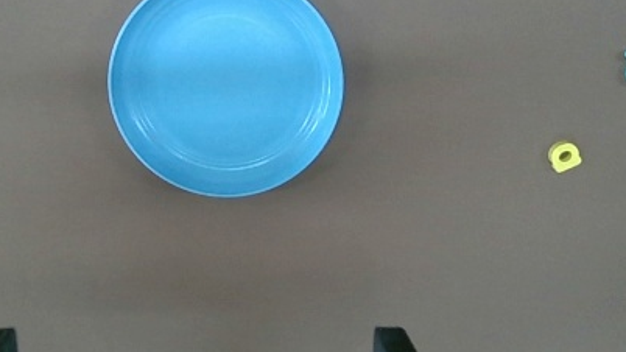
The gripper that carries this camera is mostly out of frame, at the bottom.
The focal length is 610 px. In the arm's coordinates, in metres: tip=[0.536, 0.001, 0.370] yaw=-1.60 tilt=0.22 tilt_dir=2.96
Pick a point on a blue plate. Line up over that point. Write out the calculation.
Blue plate: pixel (225, 63)
Where the gripper would land: (236, 56)
Gap right in the picture ≈ -0.011 m
Gap up in the picture ≈ -0.005 m
Picture right, in the arm's axes = (cos(yaw), sin(yaw)) = (cos(-1.60), sin(-1.60)) = (-0.029, -1.000)
Picture up, in the arm's axes = (-sin(yaw), cos(yaw)) = (1.000, -0.029)
Move = gap right × picture right + gap up × picture up = -0.011 × (-0.029, -1.000) + (-0.005) × (1.000, -0.029) = (-0.005, 0.011) m
New position = tip + move = (0.536, 0.001) + (-0.005, 0.011) = (0.531, 0.012) m
Length of the move = √((-0.005)² + 0.011²) = 0.012 m
Already lined up (within 0.02 m)? 0.012 < 0.02, so yes
